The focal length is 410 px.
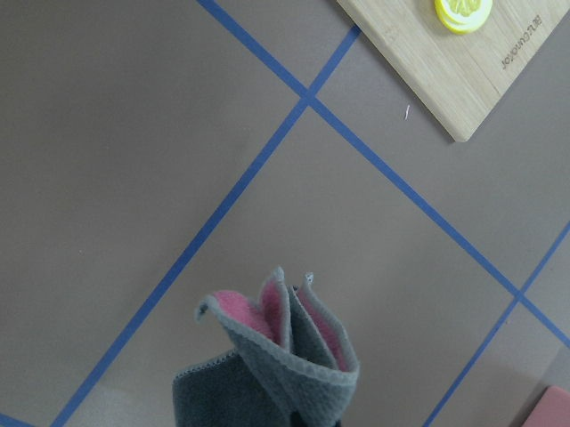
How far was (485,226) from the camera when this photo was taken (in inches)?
19.66

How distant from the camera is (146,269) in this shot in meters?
0.373

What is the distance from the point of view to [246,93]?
0.369m

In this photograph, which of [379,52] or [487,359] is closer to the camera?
[379,52]

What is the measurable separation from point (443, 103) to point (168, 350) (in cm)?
36.9

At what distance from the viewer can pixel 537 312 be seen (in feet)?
1.857

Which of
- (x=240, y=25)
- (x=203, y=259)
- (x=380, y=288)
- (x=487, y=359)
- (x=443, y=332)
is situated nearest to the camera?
(x=240, y=25)

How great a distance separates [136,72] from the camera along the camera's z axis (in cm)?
33.6

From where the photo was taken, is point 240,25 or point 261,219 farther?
point 261,219

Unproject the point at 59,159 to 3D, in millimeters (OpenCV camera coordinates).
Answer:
(-181, -45, 330)

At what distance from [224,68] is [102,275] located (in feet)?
0.687

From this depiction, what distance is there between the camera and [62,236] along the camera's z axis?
13.52 inches

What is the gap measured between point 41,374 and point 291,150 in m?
0.300

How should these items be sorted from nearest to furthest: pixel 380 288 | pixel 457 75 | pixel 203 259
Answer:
pixel 203 259
pixel 457 75
pixel 380 288

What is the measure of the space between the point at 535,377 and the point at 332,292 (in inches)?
14.81

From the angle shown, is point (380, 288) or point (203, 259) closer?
point (203, 259)

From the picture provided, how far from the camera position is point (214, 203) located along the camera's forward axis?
1.250 feet

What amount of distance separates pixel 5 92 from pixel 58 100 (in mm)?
35

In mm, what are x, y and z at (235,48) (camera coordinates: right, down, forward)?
(-43, -145, 358)

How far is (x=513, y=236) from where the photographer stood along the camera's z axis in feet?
1.701

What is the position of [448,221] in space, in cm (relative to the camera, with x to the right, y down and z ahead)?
(18.8, 0.6, 47.8)

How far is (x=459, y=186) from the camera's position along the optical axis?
47.2cm

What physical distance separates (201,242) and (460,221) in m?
0.300
